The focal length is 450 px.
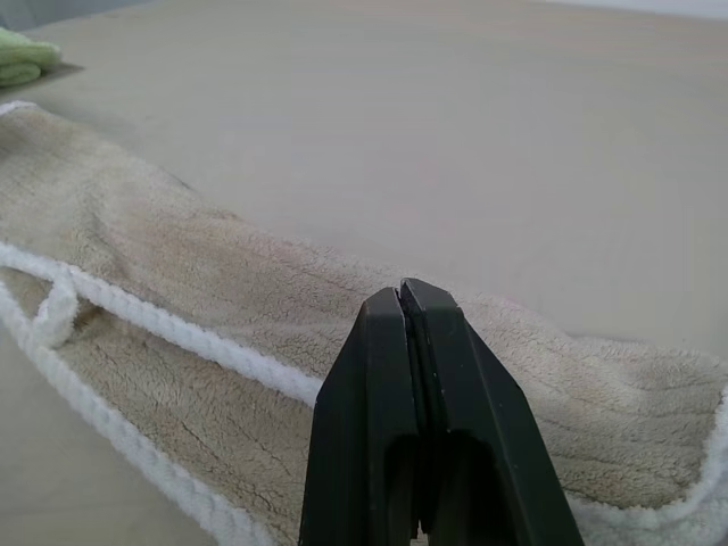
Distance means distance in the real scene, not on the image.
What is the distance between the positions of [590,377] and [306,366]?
0.073 m

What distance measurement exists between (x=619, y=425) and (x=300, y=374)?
0.076 m

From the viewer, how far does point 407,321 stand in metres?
0.079

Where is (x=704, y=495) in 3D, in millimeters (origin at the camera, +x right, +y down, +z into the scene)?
(63, 41, 81)

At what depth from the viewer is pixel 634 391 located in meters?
0.107

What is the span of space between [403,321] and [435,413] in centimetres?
1.9

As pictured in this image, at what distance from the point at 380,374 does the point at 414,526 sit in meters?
0.021

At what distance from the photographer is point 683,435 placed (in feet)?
0.299

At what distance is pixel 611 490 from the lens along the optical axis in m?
0.085

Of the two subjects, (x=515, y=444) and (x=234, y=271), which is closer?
(x=515, y=444)

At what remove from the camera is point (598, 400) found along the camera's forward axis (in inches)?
4.16

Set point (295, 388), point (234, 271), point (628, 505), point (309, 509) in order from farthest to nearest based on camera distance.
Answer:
1. point (234, 271)
2. point (295, 388)
3. point (628, 505)
4. point (309, 509)

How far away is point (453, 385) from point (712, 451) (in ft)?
0.208

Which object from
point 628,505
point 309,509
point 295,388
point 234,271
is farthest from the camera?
point 234,271

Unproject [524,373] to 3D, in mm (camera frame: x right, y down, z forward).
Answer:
(44, 27, 117)

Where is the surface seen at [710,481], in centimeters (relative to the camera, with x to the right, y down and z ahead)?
(6.6, 3.9, 8.2)

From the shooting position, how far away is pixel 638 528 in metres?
0.080

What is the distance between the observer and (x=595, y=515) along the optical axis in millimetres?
83

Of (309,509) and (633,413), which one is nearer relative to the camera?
(309,509)

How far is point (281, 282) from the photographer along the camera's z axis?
0.155 metres

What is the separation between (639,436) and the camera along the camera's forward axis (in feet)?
0.310

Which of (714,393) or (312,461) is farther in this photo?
(714,393)
